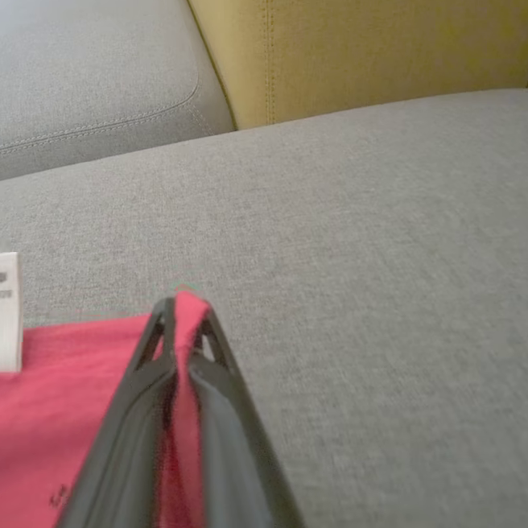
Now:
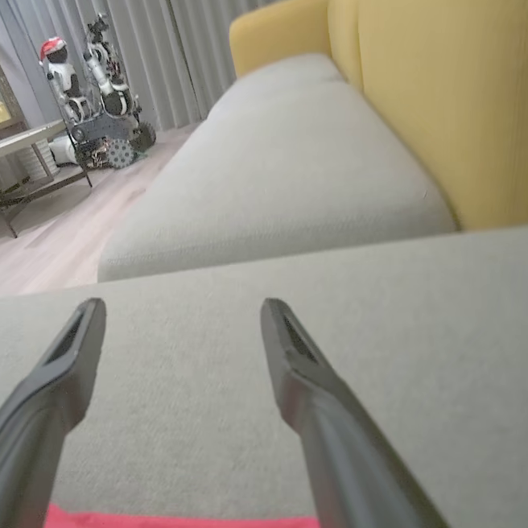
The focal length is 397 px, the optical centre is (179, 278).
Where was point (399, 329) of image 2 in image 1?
[71, 279]
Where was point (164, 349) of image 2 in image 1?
out of view
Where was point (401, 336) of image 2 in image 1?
[70, 289]
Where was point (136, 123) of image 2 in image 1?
out of view
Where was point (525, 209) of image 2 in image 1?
[282, 103]
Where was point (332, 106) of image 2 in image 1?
out of view
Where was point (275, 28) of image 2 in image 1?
out of view
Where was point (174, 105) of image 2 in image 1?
out of view
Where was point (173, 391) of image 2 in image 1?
out of view
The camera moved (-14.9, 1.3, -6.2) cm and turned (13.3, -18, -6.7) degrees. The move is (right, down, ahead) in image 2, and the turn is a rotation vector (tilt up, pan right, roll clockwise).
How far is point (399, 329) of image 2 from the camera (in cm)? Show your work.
Same point in image 1: (71, 279)
Lens distortion: small
Without the rotation = (71, 279) rotated by (-13.3, 18, 6.7) degrees = (193, 366)
Parallax in x = 193 − 399 = -206 px
Pixels from centre = 193 − 179 = 14 px
Depth = (focal length × move right − pixels from centre × move ahead) / parallax = (397 × (-14.9) − 14 × (-6.2)) / (-206) = (-5915.3 − (-86.8)) / (-206) = -5828.5 / (-206) = 28.3 cm
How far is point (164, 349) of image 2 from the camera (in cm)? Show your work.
Same point in image 1: out of view, so can't triangulate
Estimated depth ≈ 34.4 cm
